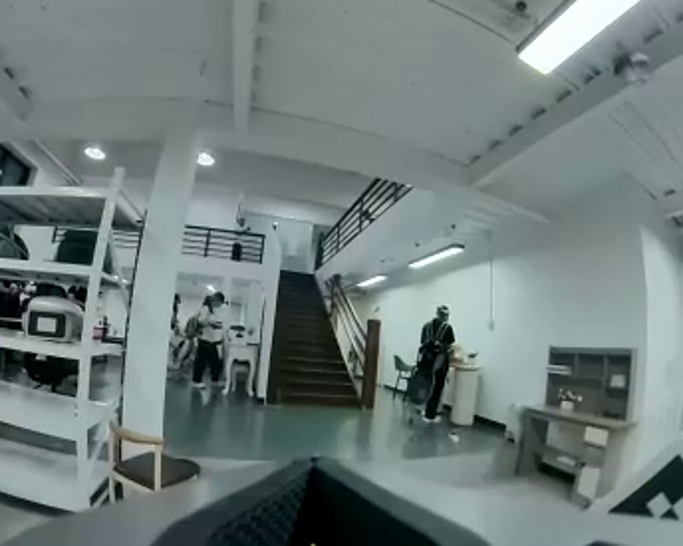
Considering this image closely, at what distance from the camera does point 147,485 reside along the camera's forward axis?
1005 mm

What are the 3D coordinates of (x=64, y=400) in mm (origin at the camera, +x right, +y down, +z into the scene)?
(-1732, 750, 1305)

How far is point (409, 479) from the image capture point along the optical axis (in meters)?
2.01

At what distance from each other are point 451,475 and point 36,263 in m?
3.22

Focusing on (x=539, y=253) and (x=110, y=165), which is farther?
(x=110, y=165)

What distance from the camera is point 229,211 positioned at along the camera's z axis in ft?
22.32

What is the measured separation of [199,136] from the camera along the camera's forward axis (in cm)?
198.8

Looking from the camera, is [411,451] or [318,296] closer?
[411,451]

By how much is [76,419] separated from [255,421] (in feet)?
5.56

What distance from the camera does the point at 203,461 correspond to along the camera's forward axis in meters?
1.59

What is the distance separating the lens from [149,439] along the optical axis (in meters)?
1.00

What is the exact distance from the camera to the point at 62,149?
4.32 meters

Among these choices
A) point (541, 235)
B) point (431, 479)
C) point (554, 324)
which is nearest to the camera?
point (431, 479)

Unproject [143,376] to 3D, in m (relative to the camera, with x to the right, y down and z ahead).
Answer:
(-1.226, 0.620, 1.544)

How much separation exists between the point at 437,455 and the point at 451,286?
270.7 cm

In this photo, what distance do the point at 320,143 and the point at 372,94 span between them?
1.715 ft

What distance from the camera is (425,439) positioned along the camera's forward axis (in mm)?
2569

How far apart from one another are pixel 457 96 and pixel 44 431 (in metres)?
3.09

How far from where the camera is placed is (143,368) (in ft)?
5.10

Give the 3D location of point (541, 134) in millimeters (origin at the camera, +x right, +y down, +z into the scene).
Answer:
(1385, -991, 1858)

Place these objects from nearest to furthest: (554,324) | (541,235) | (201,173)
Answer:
(554,324), (541,235), (201,173)

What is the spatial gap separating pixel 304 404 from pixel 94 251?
299.7cm

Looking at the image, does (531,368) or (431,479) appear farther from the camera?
(531,368)
